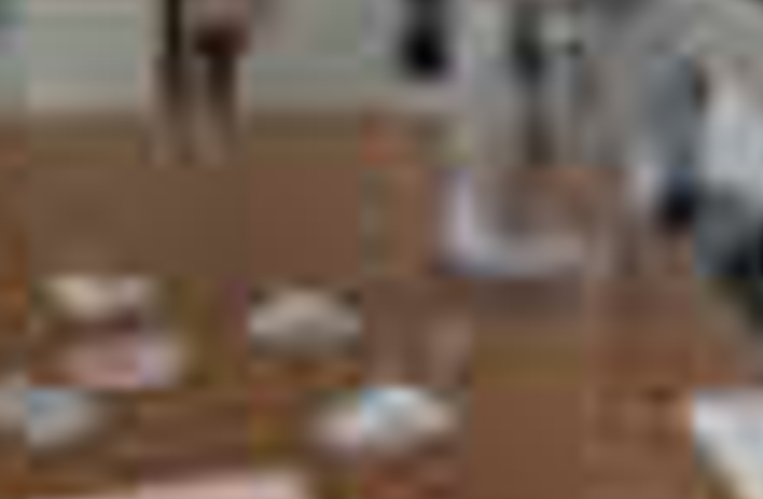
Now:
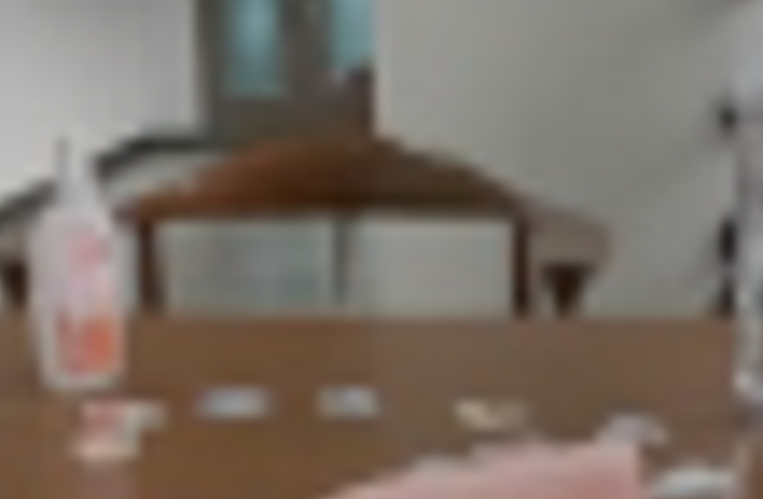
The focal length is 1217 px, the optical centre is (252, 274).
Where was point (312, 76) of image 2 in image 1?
out of view
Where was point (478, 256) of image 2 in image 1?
[122, 3]
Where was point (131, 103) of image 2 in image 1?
out of view
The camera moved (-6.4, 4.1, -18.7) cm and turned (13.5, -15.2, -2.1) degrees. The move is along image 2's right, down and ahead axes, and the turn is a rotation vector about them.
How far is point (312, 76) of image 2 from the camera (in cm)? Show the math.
In image 1: out of view, so can't triangulate
Depth ≈ 704.8 cm
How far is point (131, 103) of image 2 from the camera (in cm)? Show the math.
In image 1: out of view, so can't triangulate
Depth ≈ 690.3 cm
